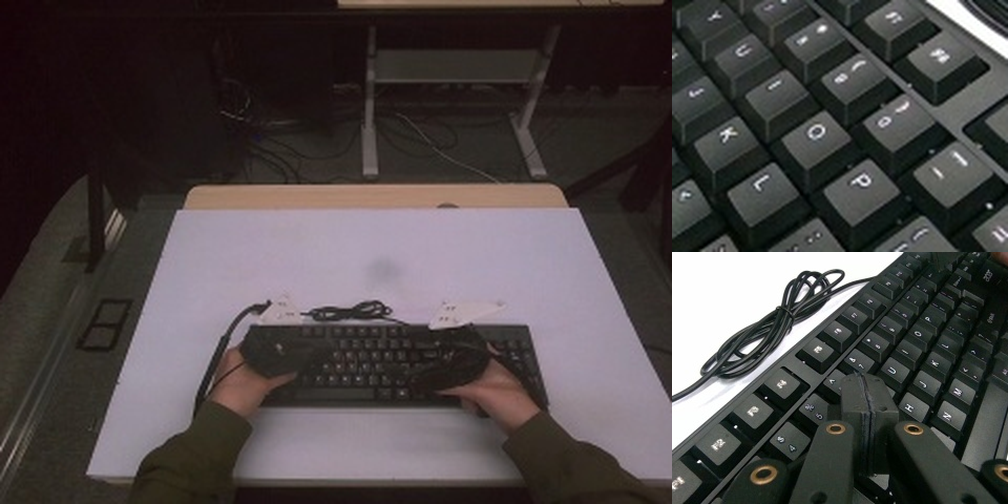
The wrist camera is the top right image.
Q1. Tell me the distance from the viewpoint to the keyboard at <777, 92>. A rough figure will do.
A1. 15 cm

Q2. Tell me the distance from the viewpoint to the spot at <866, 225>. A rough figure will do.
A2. 13 cm

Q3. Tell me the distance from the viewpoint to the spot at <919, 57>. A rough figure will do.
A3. 15 cm

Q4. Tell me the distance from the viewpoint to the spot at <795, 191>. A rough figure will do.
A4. 13 cm

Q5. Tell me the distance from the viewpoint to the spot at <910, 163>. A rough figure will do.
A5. 14 cm

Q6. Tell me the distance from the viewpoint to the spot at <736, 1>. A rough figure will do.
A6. 18 cm

